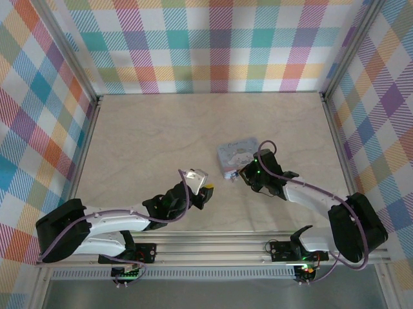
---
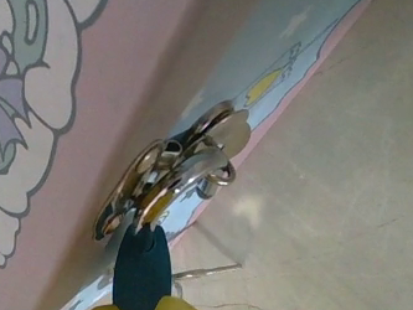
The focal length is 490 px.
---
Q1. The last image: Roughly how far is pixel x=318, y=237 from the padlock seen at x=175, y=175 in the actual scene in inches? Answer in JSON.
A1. {"result_in": 2.6}

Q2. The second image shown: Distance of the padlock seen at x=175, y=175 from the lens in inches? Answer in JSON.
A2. {"result_in": 3.4}

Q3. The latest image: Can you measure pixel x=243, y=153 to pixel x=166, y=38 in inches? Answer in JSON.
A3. {"result_in": 3.4}

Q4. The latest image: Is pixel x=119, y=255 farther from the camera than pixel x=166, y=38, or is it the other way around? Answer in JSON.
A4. {"result": "pixel x=119, y=255"}

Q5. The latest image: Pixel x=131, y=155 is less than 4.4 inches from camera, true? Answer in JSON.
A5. {"result": true}

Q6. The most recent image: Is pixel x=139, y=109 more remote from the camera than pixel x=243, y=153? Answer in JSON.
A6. {"result": false}

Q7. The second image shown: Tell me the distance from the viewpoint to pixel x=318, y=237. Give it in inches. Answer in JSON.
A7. {"result_in": 5.4}

